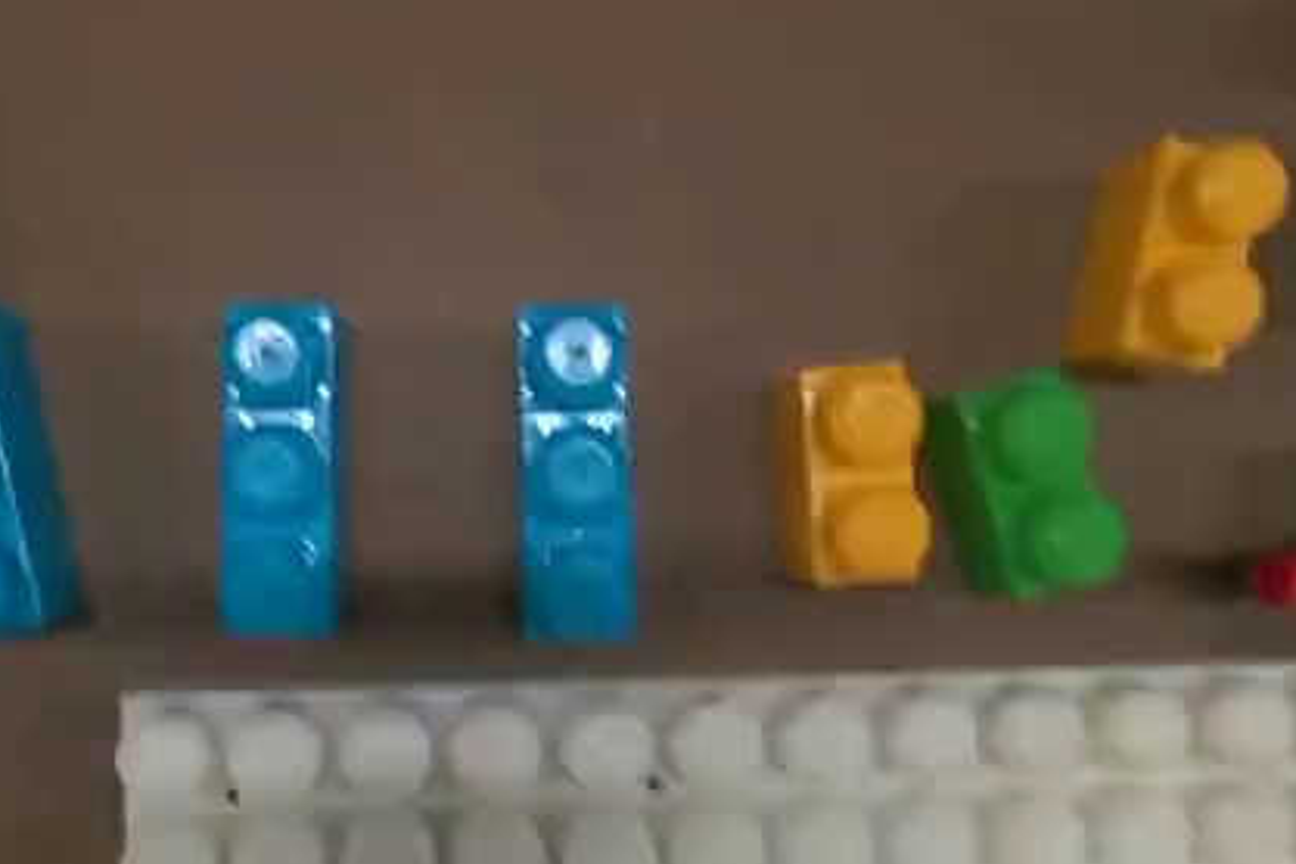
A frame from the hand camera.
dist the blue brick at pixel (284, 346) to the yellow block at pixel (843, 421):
15.5 cm
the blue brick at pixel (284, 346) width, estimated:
3.2 cm
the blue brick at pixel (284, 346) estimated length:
9.2 cm
